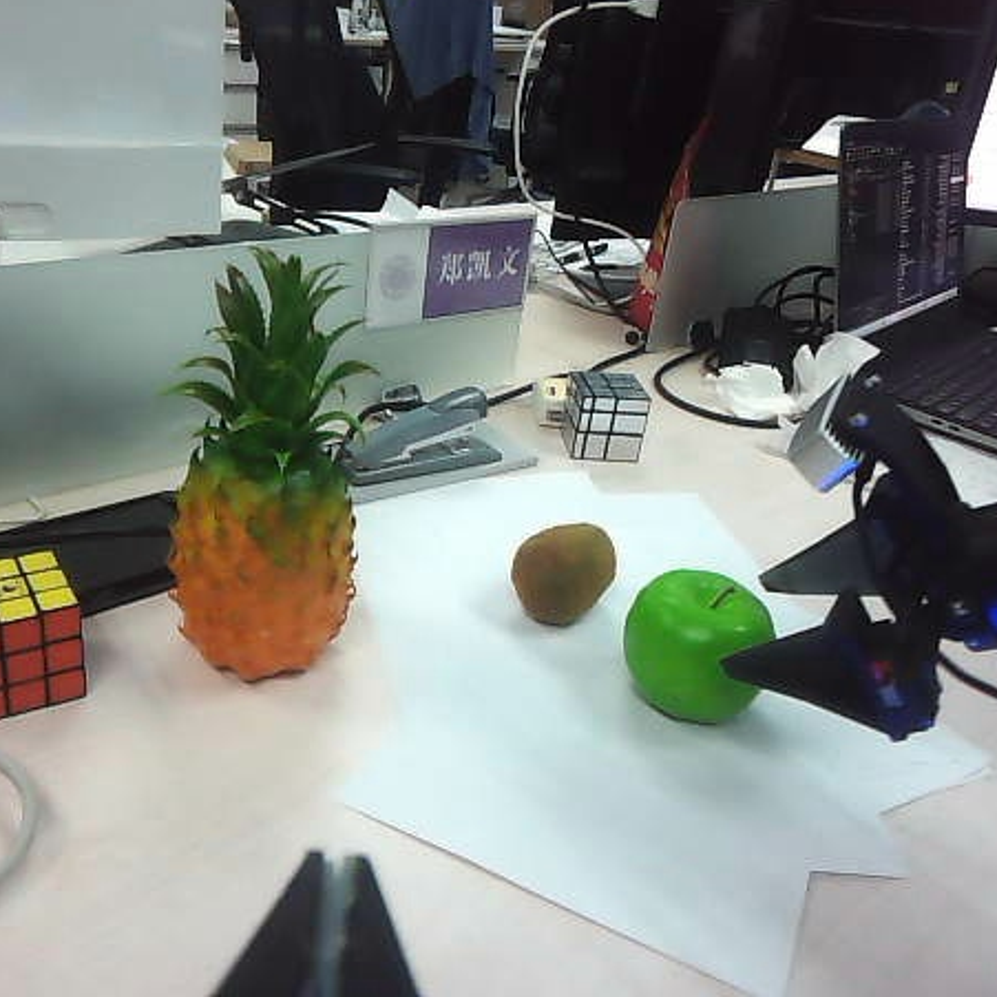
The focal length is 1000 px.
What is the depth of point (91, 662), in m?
0.55
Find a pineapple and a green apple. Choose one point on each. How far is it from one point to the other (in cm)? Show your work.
Pineapple: at (261, 560), depth ≈ 50.4 cm
Green apple: at (693, 615), depth ≈ 52.4 cm
Gap in the image plane ≈ 22.4 cm
Depth gap = 52.4 − 50.4 = 2.0 cm
Distance = √(gap in the image plane² + depth gap²) = √(22.4² + 2.0²) = 22.5 cm
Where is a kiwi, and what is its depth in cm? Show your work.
Pixel: (564, 564)
Edge pixels: (518, 596), (613, 548)
Size in pixels = √((613 − 518)² + (596 − 548)²) = 106 px
Physical size ≈ 6.6 cm
Distance from the camera = focal length × physical size / size in pixels = 1000 × 6.6 / 106 = 62.3 cm
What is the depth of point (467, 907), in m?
0.43
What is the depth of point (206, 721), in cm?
51.6
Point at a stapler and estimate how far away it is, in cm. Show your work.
Pixel: (432, 438)
Edge pixels: (409, 413), (424, 473)
Size in pixels = √((424 − 409)² + (473 − 413)²) = 62 px
Physical size ≈ 4.9 cm
Distance from the camera = focal length × physical size / size in pixels = 1000 × 4.9 / 62 = 79.0 cm
